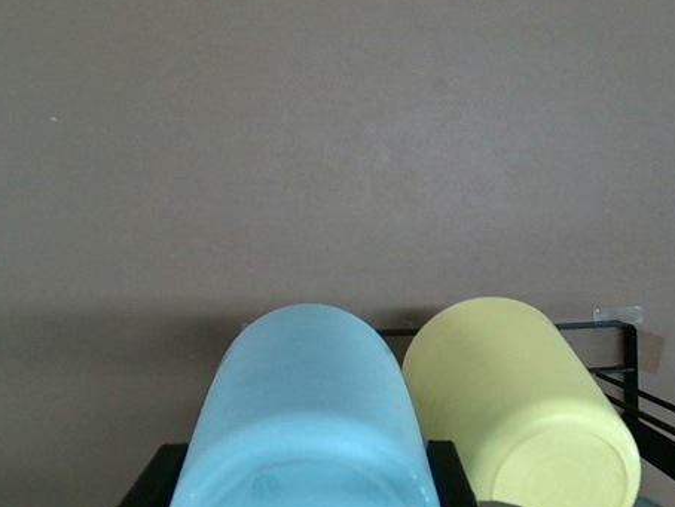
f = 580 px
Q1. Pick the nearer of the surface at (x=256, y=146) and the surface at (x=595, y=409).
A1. The surface at (x=595, y=409)

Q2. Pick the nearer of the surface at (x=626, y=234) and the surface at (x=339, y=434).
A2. The surface at (x=339, y=434)

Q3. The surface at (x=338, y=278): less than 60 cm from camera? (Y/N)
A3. Y

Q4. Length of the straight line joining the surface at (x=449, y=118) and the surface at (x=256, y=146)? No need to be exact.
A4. Around 11 cm

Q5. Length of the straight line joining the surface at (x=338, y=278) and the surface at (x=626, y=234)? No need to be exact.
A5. Around 17 cm

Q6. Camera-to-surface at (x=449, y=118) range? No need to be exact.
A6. Around 33 cm

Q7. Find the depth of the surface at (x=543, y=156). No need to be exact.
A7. Around 34 cm

